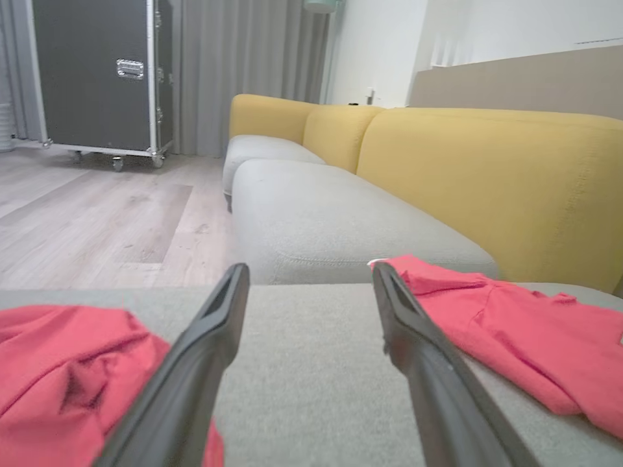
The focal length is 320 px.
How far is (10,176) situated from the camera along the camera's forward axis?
5.940 feet

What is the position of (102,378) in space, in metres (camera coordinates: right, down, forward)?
(-0.112, 0.078, 0.163)

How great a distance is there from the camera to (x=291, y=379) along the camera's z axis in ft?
0.792

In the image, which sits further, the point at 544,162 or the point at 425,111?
the point at 425,111

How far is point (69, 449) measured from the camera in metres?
0.132

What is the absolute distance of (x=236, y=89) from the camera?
3.190 meters

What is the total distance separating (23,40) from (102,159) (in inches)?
50.80

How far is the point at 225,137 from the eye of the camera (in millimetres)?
3297

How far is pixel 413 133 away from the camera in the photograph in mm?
1204

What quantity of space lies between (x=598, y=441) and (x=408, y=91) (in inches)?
73.06

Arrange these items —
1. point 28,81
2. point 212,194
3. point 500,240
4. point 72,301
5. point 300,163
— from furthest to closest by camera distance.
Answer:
point 28,81
point 212,194
point 300,163
point 500,240
point 72,301

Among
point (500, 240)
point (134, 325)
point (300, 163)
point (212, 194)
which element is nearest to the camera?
point (134, 325)

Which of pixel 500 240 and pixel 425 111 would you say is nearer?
pixel 500 240

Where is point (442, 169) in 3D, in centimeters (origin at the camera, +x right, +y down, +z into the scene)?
(41.4, -20.1, 101.0)

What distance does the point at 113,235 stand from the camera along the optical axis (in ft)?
4.213

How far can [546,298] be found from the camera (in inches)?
13.75

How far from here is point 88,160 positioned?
2.436 m

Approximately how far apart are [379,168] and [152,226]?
105.3 centimetres

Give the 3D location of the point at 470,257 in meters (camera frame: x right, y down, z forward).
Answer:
(0.356, 0.055, 0.708)

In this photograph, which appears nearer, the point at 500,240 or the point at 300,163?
the point at 500,240

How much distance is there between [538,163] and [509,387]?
0.630 m

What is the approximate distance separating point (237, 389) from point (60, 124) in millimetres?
2538

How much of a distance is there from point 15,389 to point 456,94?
5.496 feet
